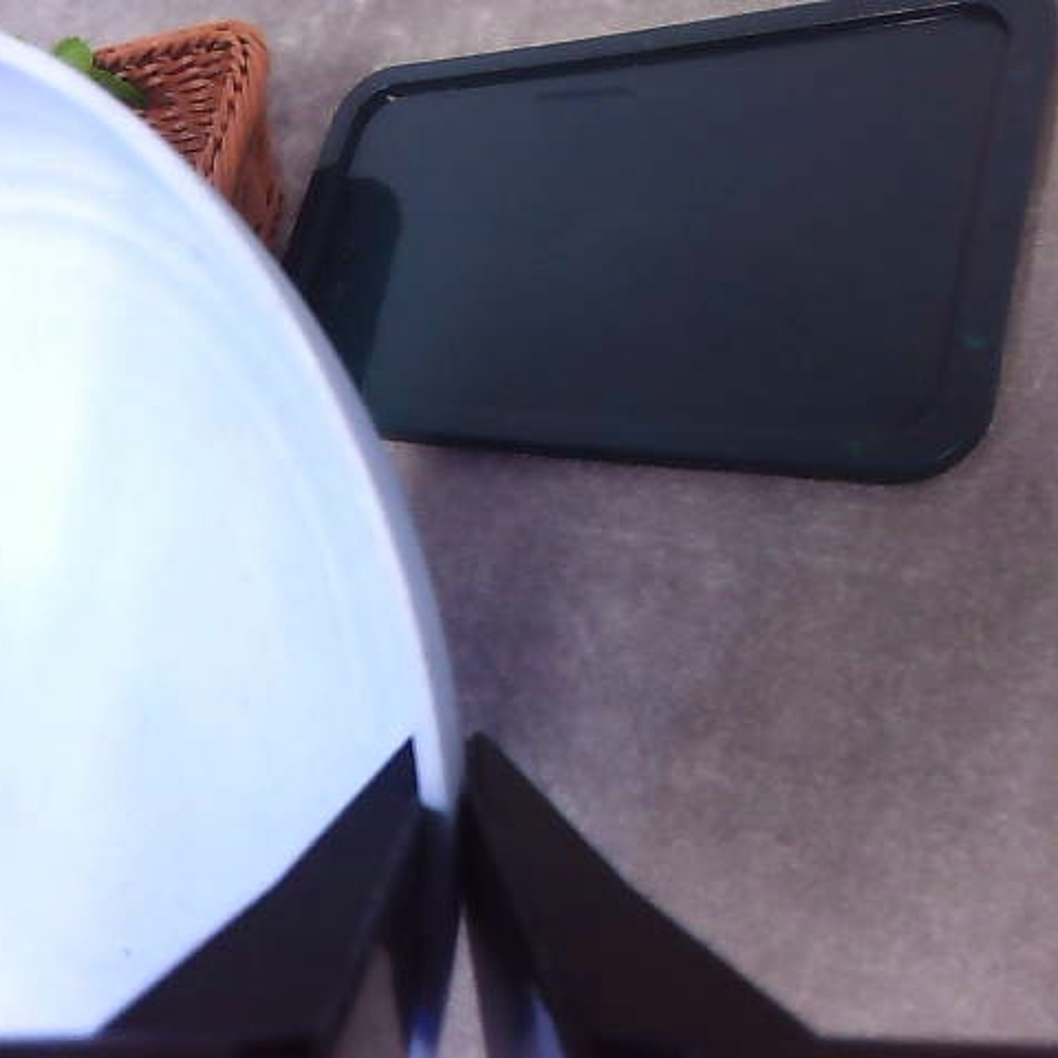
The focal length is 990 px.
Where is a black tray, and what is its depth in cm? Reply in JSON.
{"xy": [713, 243], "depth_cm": 31.8}
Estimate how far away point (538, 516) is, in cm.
32.1
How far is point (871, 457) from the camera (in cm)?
27.0
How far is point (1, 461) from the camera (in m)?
0.169
